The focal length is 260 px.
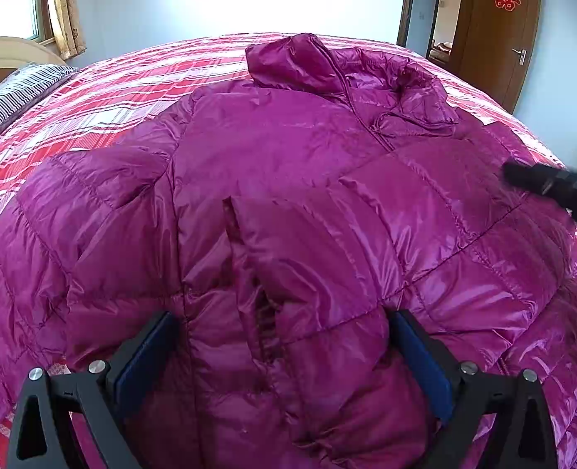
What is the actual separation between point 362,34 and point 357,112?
1.93 m

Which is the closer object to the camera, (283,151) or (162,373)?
(162,373)

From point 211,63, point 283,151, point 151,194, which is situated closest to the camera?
point 151,194

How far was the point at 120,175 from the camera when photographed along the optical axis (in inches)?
4.92

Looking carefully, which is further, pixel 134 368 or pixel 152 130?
pixel 152 130

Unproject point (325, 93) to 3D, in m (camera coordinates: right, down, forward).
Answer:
(0.035, -0.131, 0.209)

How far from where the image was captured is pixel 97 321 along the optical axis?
77 millimetres

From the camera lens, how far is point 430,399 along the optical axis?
6.2 centimetres

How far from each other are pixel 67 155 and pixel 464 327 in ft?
0.91

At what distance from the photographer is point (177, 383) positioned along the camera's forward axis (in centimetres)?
7.7

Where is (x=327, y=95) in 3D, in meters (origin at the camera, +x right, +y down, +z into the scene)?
(0.037, -0.128, 0.209)

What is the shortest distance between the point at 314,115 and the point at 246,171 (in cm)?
9.1

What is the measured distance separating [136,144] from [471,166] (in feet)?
0.83

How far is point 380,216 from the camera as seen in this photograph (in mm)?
121

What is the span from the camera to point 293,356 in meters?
0.08

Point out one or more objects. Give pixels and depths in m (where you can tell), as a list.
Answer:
- pillow [17, 98]
- quilted jacket [279, 210]
- bedspread [120, 101]: 0.287 m
- brown door [499, 21]

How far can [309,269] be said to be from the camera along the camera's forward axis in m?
0.09

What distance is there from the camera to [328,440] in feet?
0.20
